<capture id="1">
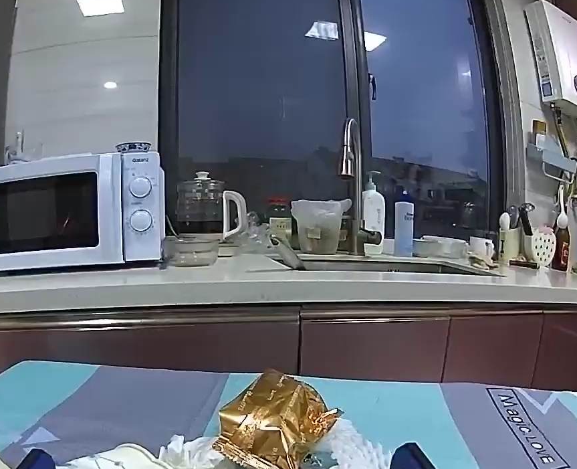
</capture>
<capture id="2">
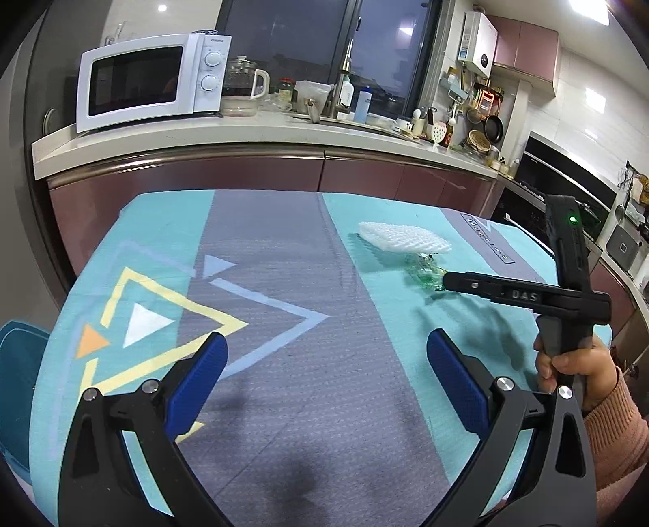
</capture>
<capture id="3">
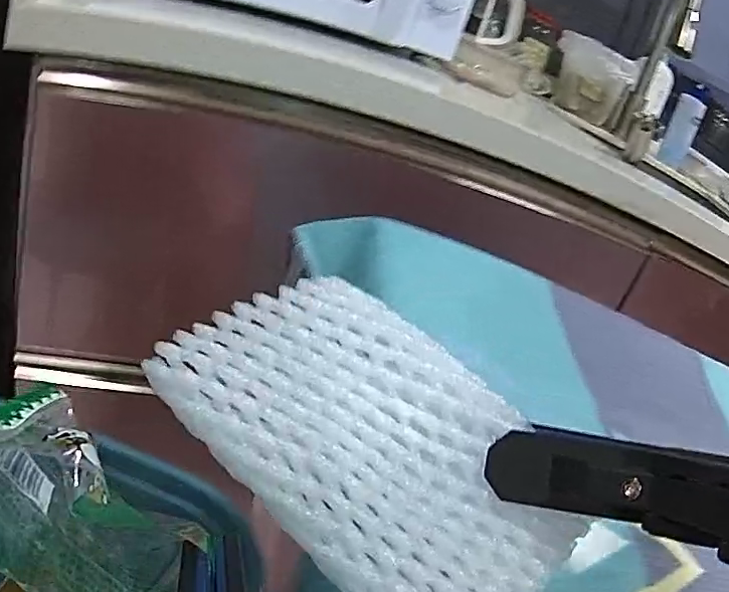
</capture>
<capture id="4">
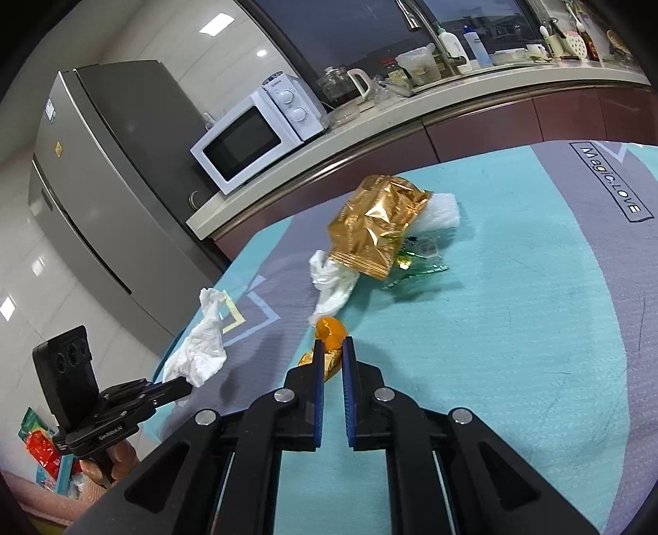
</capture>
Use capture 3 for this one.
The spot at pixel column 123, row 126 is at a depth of fifty centimetres.
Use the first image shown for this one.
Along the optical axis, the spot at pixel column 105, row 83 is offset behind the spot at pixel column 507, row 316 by twenty-eight centimetres.
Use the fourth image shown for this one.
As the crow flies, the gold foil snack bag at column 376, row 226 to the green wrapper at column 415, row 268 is five centimetres.
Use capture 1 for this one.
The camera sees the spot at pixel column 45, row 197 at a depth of seventy-nine centimetres.
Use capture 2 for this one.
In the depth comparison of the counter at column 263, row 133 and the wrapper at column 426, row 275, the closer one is the wrapper.
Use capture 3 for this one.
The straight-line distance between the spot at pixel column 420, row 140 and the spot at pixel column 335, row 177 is nine centimetres.
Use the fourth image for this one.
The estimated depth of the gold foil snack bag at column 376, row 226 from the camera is nineteen centimetres.
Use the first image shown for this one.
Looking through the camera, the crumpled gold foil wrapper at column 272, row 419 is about twenty-six centimetres away.
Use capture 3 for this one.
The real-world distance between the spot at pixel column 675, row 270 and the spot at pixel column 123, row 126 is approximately seventy centimetres.
